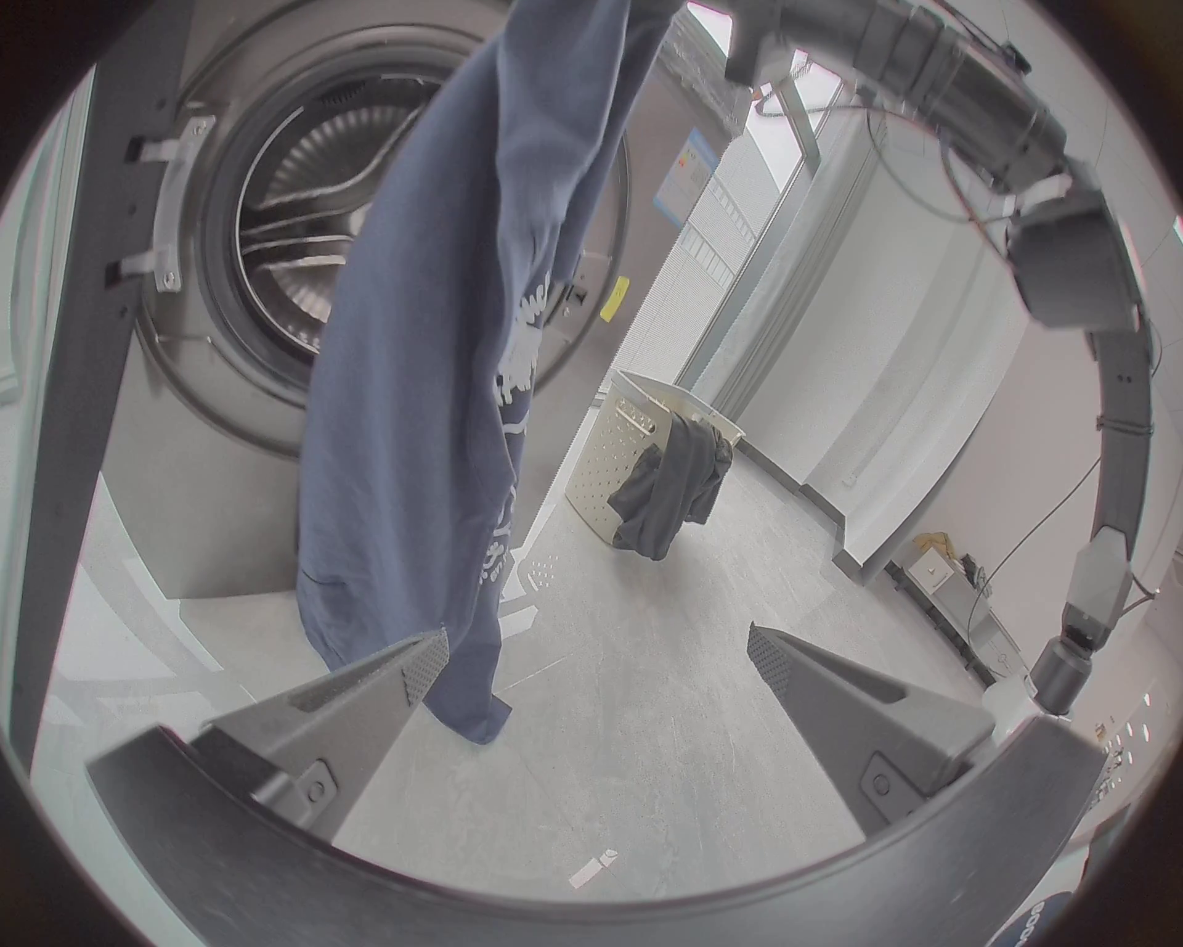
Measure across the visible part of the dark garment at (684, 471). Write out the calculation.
Physical size ≈ 29.6 cm
Edge pixels: (629, 548), (716, 429)
Size in pixels = √((716 − 629)² + (548 − 429)²) = 147 px
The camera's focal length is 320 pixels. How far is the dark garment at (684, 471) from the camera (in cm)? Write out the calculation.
Distance = focal length × physical size / size in pixels = 320 × 29.6 / 147 = 64.4 cm
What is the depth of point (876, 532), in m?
1.274
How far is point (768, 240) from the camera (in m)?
1.478
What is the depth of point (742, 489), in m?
1.621
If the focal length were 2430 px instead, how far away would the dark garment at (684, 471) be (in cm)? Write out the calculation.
Distance = focal length × physical size / size in pixels = 2430 × 29.6 / 147 = 489.3 cm
